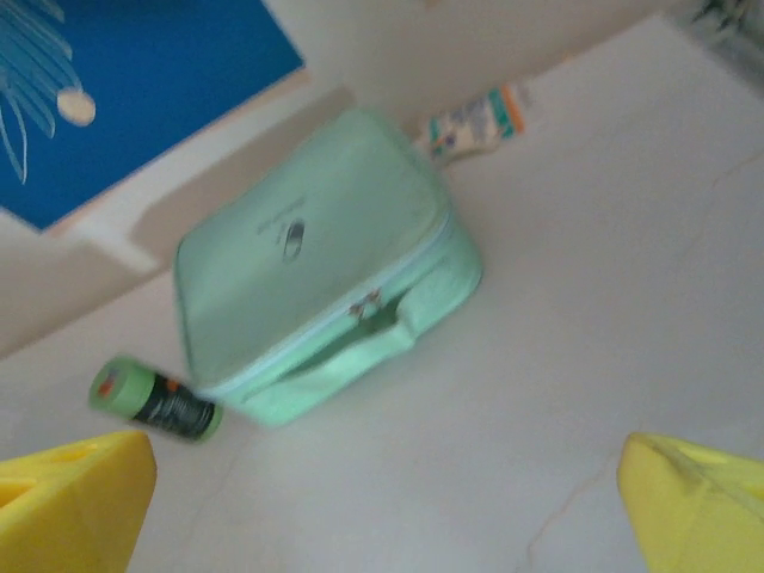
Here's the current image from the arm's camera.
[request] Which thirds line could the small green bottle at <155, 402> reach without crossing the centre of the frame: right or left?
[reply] Left.
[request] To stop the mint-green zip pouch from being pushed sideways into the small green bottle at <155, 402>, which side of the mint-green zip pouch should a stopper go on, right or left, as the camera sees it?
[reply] Left.
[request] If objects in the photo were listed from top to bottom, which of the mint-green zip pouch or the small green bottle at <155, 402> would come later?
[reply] The small green bottle.
